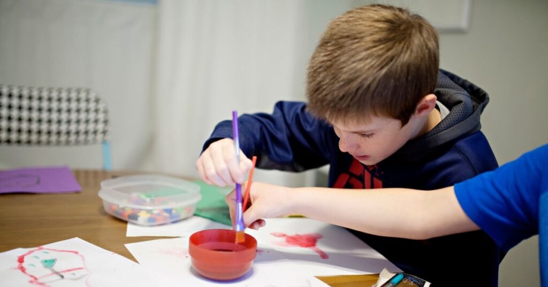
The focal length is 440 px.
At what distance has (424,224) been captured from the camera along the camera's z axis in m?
0.66

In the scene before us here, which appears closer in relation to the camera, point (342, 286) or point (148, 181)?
point (342, 286)

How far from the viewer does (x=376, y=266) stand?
71 centimetres

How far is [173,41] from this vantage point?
1684mm

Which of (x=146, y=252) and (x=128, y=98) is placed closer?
(x=146, y=252)

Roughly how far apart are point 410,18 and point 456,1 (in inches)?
26.9

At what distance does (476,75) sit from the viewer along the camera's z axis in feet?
4.22

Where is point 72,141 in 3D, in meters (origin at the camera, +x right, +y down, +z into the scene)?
(-0.68, -0.01, 1.48)

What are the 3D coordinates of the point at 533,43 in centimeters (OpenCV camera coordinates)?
(68, -26, 114)

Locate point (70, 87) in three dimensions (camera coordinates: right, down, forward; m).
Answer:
(-0.82, -0.23, 1.77)

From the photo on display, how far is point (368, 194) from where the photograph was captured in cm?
72

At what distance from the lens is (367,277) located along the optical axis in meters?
0.67

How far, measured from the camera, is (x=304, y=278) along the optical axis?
0.64m

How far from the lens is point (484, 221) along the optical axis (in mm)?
606

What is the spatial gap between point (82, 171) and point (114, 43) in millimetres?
783

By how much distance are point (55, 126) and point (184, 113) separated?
47cm

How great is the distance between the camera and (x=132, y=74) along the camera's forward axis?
1.86 meters

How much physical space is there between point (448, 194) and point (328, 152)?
0.43 m

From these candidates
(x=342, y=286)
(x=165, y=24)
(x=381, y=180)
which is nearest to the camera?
(x=342, y=286)

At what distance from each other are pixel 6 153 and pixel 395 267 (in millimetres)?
1604

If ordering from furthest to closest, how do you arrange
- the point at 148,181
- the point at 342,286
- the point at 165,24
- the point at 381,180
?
the point at 165,24 > the point at 148,181 > the point at 381,180 > the point at 342,286

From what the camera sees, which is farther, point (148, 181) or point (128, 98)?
point (128, 98)

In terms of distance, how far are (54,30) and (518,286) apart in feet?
5.96
